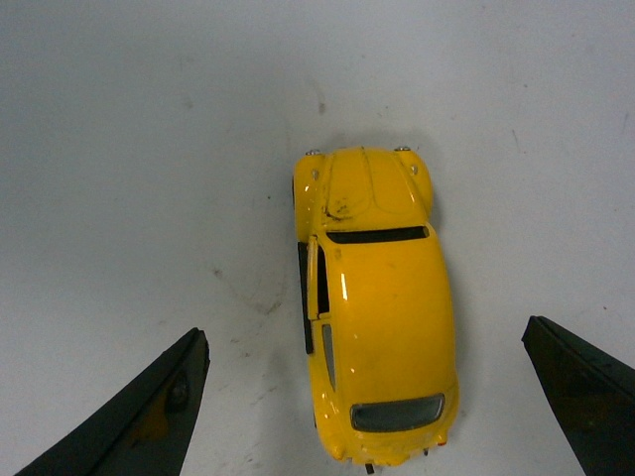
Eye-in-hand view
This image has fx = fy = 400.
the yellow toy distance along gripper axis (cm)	1.0
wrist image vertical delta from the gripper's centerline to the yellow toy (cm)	up by 1.0
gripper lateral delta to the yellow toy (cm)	right by 0.7
